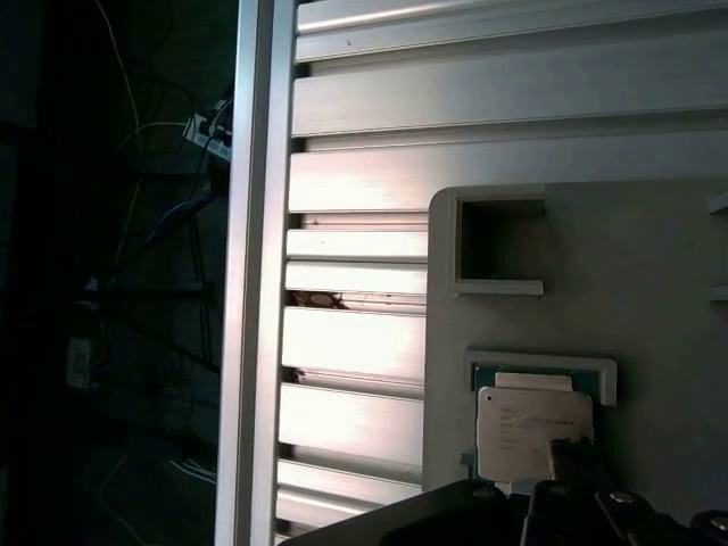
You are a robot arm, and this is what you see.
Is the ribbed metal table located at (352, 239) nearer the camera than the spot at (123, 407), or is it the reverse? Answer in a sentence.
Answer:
Of the two, the ribbed metal table located at (352, 239) and the spot at (123, 407), the one nearest the camera is the ribbed metal table located at (352, 239).
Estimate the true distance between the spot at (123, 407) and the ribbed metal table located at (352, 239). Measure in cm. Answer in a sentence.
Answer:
Between the spot at (123, 407) and the ribbed metal table located at (352, 239), the distance is 121.3 cm.
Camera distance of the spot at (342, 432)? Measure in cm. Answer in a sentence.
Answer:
The spot at (342, 432) sits 20.7 cm from the camera.
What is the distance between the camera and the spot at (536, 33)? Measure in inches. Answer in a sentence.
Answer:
The depth of the spot at (536, 33) is 7.6 in.
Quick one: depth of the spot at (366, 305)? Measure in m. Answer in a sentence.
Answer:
The z-distance from the camera to the spot at (366, 305) is 0.210 m.
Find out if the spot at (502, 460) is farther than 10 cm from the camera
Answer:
Yep.
